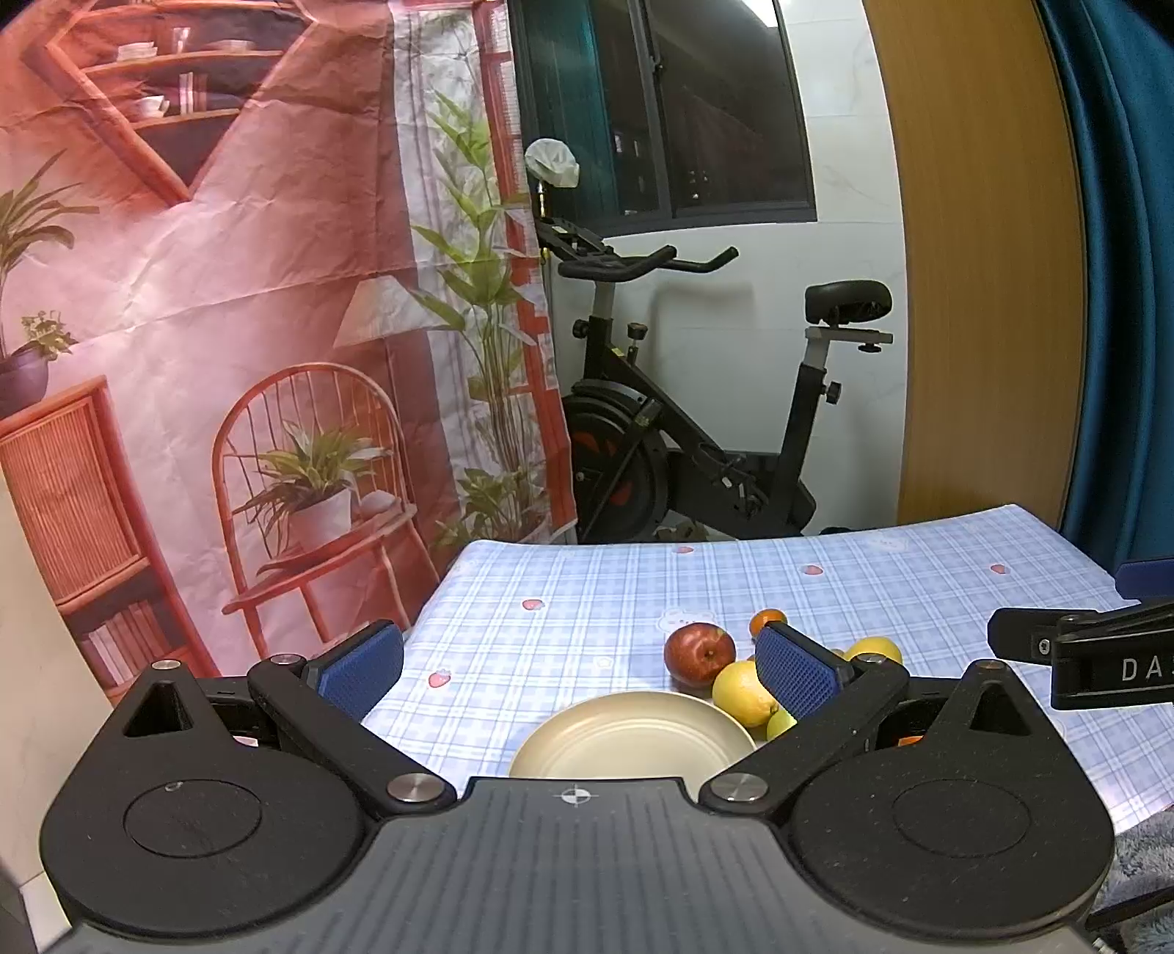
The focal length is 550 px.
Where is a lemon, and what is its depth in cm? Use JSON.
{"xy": [743, 692], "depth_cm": 42.0}
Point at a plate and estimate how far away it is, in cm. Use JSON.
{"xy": [632, 738], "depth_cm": 44.0}
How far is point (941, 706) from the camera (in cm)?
7.9
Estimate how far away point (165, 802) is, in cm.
4.5
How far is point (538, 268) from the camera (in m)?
1.316
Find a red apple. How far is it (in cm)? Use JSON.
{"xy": [699, 652], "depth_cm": 47.5}
